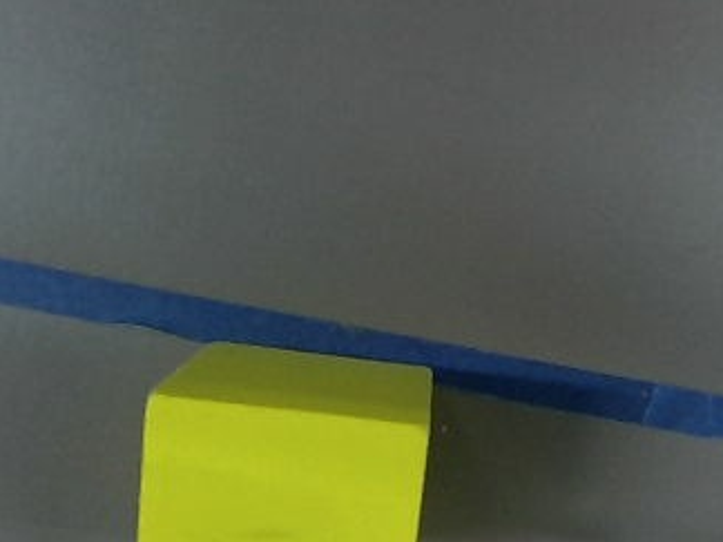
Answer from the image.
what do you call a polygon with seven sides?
a heptagon
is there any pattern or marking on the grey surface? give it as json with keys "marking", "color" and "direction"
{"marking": "strip of tape", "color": "blue", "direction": "slants down from left to right"}
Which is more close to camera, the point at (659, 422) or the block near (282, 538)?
the block near (282, 538)
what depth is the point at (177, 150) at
approx. 22.5 cm
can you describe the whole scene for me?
a plain grey surface fills most of the view, with a strip of blue tape slanting down across it from left to right. a bright yellow, boxy object with slightly rounded edges comes in from the bottom, its top edge close to the tape. there's a darker shadow on the surface to the right of it.
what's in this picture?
a bright yellow block-like object sits on a plain grey surface next to a strip of blue tape.
